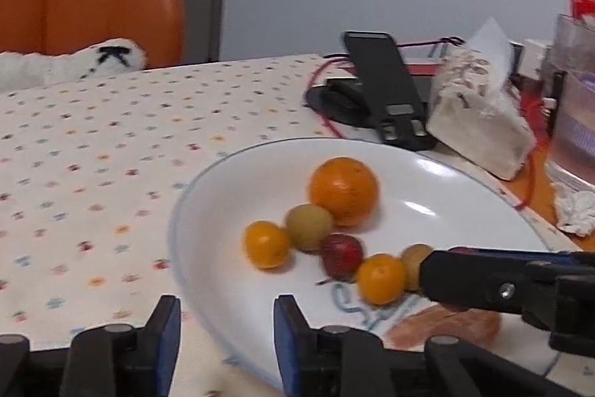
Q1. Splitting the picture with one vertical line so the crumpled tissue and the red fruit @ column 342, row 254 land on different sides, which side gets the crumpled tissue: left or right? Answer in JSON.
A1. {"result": "right"}

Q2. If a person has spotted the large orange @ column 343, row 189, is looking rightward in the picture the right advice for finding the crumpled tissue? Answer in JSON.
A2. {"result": "yes"}

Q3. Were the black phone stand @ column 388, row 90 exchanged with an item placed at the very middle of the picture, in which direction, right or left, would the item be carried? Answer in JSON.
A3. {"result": "right"}

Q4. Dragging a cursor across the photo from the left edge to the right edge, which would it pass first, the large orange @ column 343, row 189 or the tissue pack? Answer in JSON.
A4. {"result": "the large orange"}

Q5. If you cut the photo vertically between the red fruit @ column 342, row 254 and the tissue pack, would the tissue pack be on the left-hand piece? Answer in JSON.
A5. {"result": "no"}

